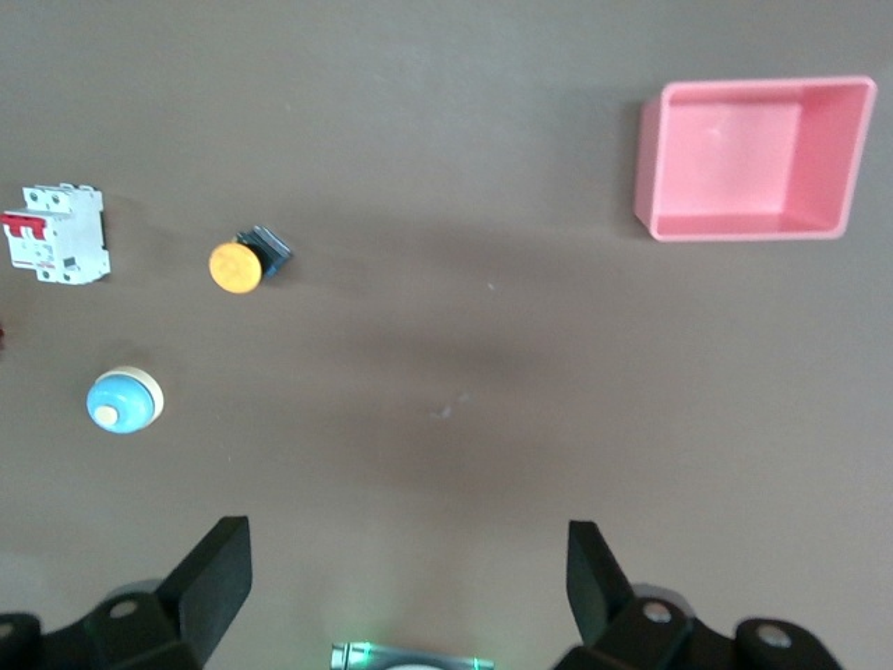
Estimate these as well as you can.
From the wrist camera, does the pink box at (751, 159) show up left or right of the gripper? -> Right
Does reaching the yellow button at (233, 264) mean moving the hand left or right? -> Left
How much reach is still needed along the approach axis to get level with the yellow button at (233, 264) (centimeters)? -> 26.3 cm
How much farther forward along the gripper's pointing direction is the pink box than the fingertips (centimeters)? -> 30.6 cm
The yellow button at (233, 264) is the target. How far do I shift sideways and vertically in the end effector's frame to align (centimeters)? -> Left: 15.3 cm / up: 8.6 cm
